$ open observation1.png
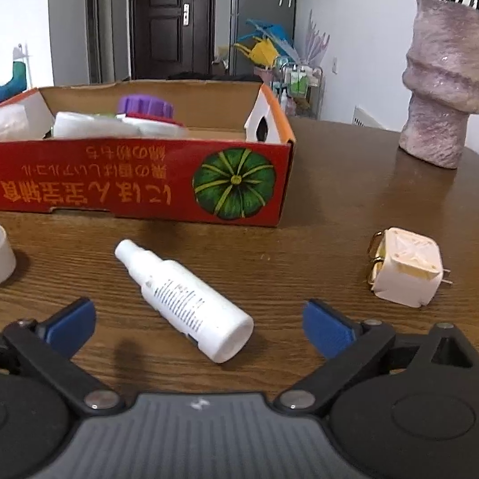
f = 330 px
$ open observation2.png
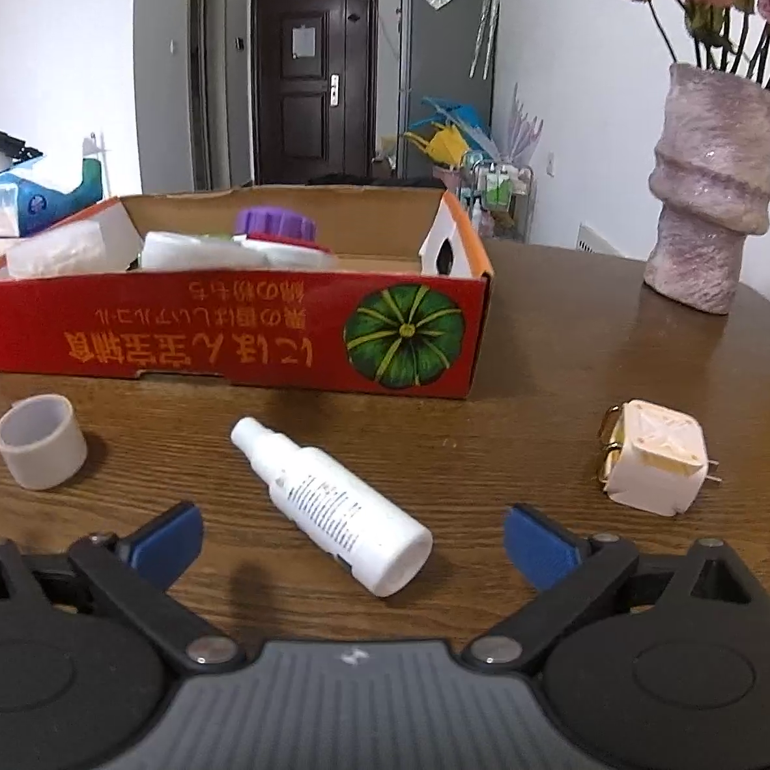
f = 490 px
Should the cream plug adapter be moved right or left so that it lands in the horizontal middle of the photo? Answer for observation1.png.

left

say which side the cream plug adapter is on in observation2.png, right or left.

right

